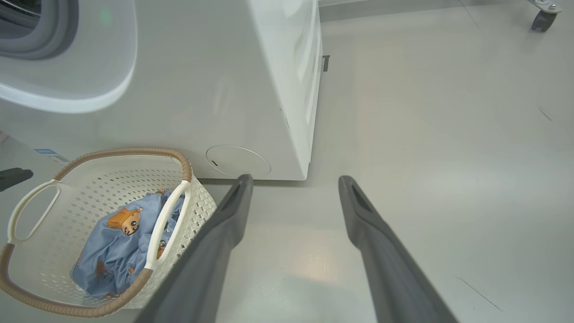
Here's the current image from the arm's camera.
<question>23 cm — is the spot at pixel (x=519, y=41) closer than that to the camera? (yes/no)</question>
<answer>No.</answer>
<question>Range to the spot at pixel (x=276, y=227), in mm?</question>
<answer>About 387 mm.</answer>
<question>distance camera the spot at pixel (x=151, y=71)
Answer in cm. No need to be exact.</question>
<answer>About 24 cm.</answer>
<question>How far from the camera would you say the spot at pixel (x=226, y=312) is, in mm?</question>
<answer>About 329 mm.</answer>
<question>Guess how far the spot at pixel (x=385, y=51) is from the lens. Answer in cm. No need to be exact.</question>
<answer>About 60 cm.</answer>
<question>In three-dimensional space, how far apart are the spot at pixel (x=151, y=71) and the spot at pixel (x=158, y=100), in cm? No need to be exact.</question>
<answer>About 4 cm.</answer>
